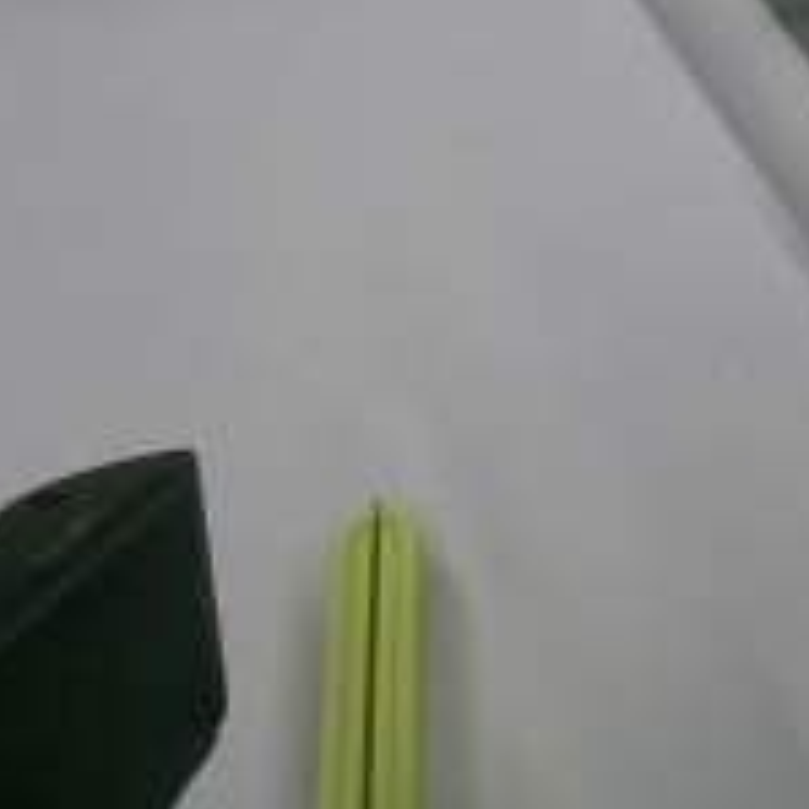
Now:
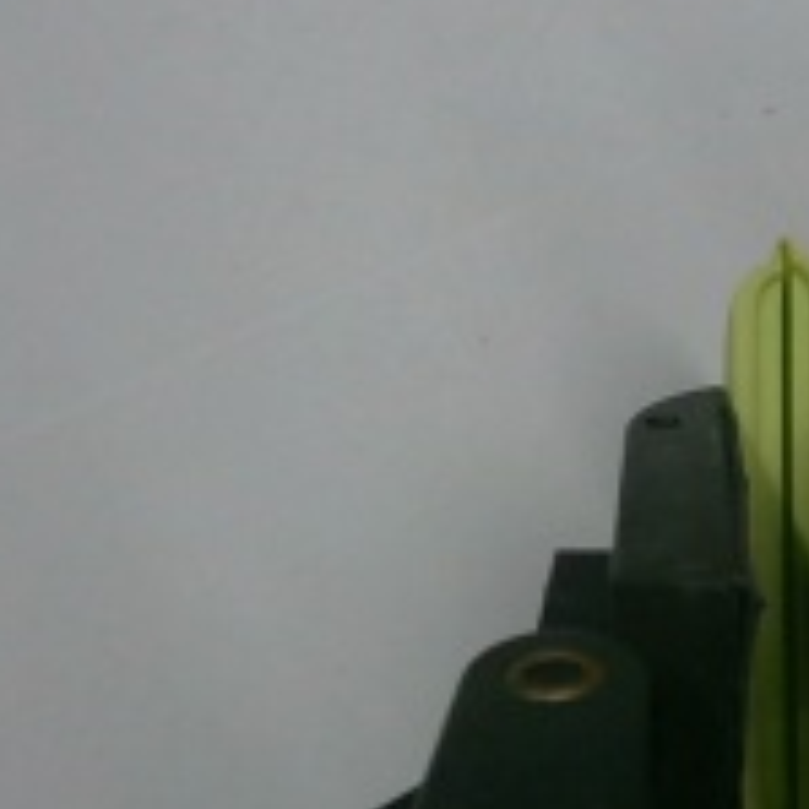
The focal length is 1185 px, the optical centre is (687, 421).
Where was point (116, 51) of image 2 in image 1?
[189, 293]
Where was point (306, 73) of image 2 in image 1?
[356, 321]
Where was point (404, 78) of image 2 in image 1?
[441, 330]
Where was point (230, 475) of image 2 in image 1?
[268, 672]
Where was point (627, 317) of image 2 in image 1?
[629, 546]
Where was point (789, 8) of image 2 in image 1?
[772, 289]
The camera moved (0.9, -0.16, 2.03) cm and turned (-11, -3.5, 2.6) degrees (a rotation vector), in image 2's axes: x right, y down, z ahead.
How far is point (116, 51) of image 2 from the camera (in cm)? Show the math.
Match in image 1: (189, 293)
Lens distortion: small
Without the rotation = (189, 293) rotated by (11, 3.5, -2.6) degrees = (245, 83)
Disparity in x = 245 − 116 = 129 px
Pixels from centre = 245 − 687 = -442 px
Depth = (focal length × move right − pixels from centre × move ahead) / disparity = (1185 × 0.9 − (-442) × 2.03) / 129 = (1066.5 − (-897.26)) / 129 = 1963.76 / 129 = 15.2 cm
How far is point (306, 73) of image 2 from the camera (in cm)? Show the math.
Match in image 1: (356, 321)
Lens distortion: small
Without the rotation = (356, 321) rotated by (11, 3.5, -2.6) degrees = (414, 103)
Disparity in x = 414 − 306 = 108 px
Pixels from centre = 414 − 687 = -273 px
Depth = (focal length × move right − pixels from centre × move ahead) / disparity = (1185 × 0.9 − (-273) × 2.03) / 108 = (1066.5 − (-554.19)) / 108 = 1620.69 / 108 = 15.0 cm
